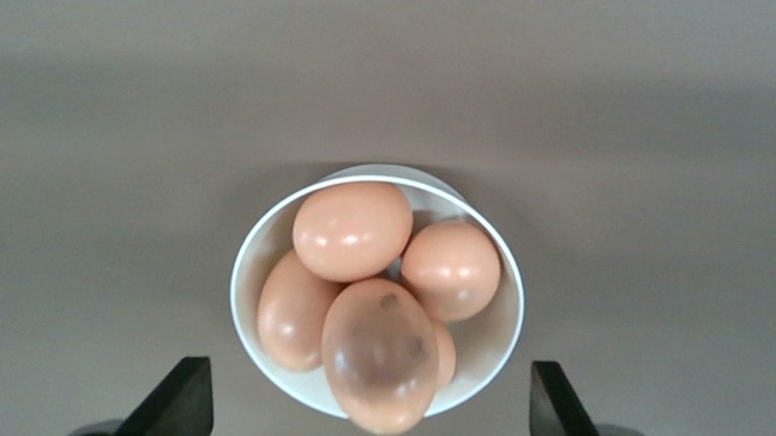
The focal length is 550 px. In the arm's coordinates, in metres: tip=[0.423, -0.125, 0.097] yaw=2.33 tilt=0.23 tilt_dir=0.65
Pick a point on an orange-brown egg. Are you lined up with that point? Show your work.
Orange-brown egg: pixel (350, 227)
Going straight down, the gripper lands at: (383, 308)
Gap right in the image ≈ -0.013 m
Gap up in the image ≈ 0.023 m
Image right, in the arm's axes = (cos(yaw), sin(yaw)) = (cos(2.33), sin(2.33)) = (-0.688, 0.725)
Image up, in the arm's axes = (-sin(yaw), cos(yaw)) = (-0.725, -0.688)
Move = gap right × image right + gap up × image up = -0.013 × (-0.688, 0.725) + 0.023 × (-0.725, -0.688) = (-0.008, -0.025) m
Target = tip + move = (0.423, -0.125) + (-0.008, -0.025) = (0.415, -0.150) m
Distance to move = √((-0.008)² + (-0.025)²) = 0.026 m
Lined up (within 0.02 m)? 0.026 ≥ 0.02, so no
